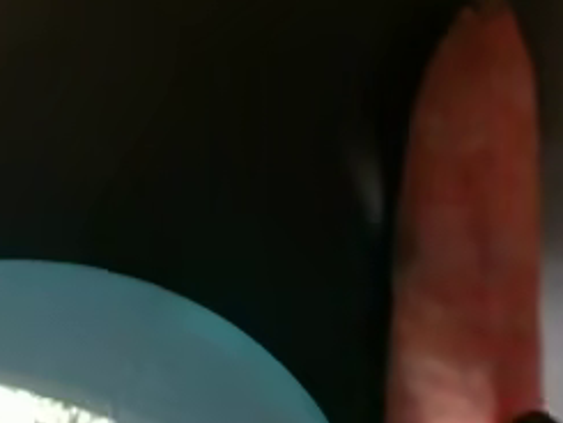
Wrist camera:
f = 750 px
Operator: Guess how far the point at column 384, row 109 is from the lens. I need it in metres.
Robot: 0.107 meters
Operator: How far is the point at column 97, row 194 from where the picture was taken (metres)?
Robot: 0.114 meters
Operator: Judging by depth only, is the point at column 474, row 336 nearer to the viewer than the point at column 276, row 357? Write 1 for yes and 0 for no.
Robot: 1
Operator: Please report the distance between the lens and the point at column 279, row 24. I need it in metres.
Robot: 0.103 meters
